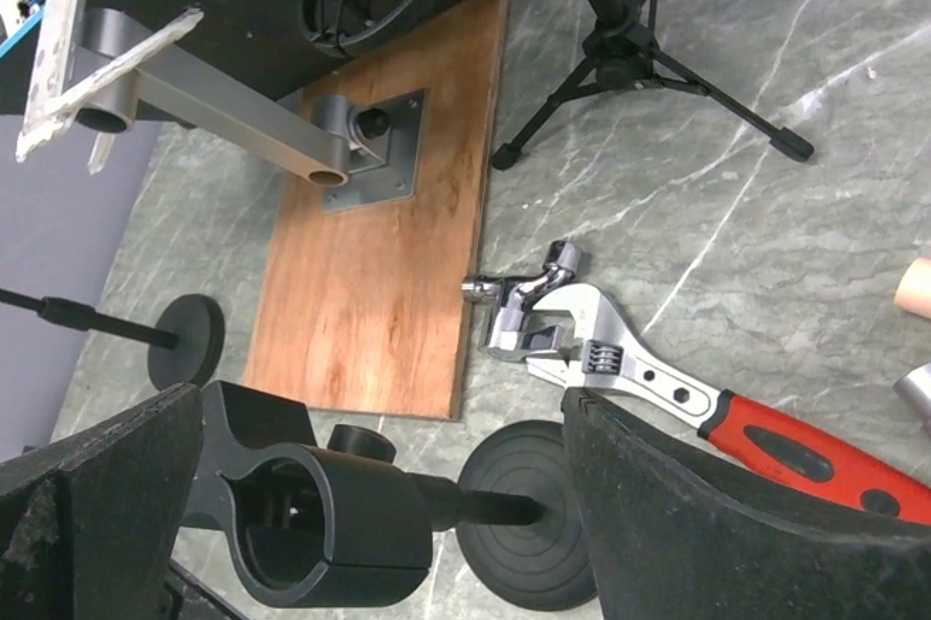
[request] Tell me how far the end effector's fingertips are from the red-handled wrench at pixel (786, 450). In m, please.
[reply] 0.245 m away.
